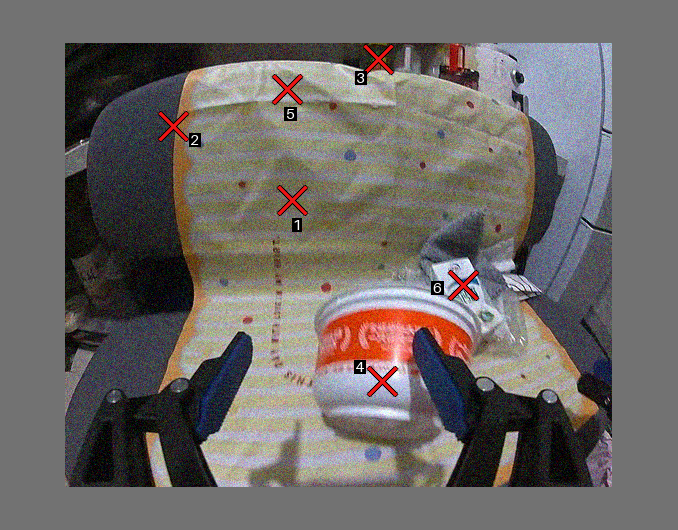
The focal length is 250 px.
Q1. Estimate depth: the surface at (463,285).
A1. about 29.0 centimetres

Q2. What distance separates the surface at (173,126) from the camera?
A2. about 24.5 centimetres

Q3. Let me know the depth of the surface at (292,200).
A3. about 31.2 centimetres

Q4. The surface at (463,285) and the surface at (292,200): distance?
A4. about 24.4 centimetres

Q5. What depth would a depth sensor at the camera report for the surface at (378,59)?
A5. about 53.7 centimetres

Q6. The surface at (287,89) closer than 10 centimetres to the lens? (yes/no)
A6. no

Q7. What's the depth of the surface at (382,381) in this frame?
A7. about 13.0 centimetres

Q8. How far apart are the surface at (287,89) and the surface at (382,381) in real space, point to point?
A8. about 33.7 centimetres

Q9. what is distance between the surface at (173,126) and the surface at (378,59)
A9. about 60.5 centimetres

